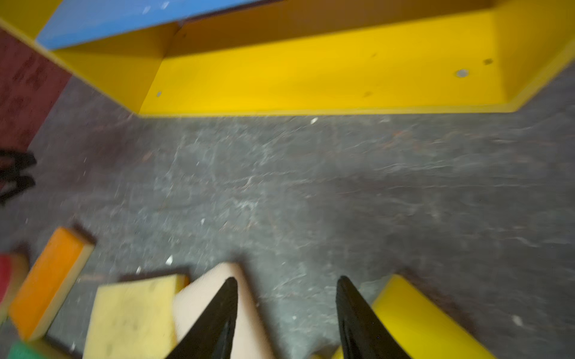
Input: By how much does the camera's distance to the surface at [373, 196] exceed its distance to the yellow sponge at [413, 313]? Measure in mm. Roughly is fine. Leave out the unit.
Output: 63
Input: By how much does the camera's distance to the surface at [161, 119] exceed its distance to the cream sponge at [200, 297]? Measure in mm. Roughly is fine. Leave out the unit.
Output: 149
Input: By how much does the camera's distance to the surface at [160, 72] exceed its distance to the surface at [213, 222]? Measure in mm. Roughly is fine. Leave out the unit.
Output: 126
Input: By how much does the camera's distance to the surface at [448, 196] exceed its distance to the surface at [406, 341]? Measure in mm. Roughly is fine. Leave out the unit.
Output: 47
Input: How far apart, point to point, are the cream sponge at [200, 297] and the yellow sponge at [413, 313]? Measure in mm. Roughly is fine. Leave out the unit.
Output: 181
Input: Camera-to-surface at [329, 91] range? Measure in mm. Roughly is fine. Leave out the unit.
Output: 245
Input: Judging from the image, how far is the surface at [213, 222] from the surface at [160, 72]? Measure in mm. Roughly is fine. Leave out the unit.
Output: 300
